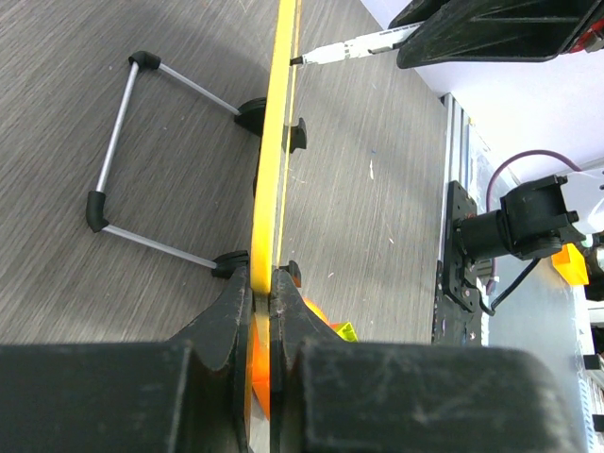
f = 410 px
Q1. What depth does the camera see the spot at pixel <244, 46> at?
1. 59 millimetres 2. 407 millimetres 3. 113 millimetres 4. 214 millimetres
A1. 2. 407 millimetres

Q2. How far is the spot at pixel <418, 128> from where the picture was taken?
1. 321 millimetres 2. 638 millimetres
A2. 2. 638 millimetres

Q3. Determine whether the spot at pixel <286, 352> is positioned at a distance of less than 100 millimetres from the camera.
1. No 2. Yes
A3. 2. Yes

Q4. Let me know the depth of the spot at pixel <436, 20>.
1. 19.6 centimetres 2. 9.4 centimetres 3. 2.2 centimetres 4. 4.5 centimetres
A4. 1. 19.6 centimetres

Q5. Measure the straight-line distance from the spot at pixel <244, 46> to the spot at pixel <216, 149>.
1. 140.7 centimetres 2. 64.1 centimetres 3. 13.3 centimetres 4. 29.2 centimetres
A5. 3. 13.3 centimetres

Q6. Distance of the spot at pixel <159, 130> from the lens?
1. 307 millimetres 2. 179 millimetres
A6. 1. 307 millimetres

